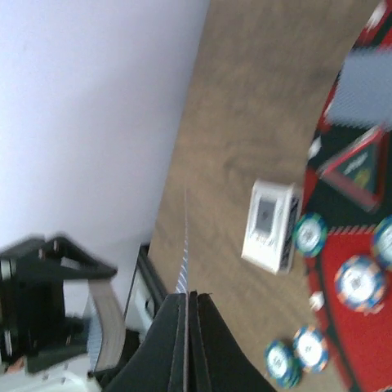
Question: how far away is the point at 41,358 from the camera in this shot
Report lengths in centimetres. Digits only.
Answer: 26.2

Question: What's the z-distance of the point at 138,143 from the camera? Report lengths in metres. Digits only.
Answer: 0.695

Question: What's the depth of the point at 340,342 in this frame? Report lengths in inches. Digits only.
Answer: 11.2

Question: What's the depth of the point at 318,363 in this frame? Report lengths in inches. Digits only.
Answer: 12.0

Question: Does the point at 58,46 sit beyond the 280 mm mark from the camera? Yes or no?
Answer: Yes.

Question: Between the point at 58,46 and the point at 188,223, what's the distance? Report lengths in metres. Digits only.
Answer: 0.399

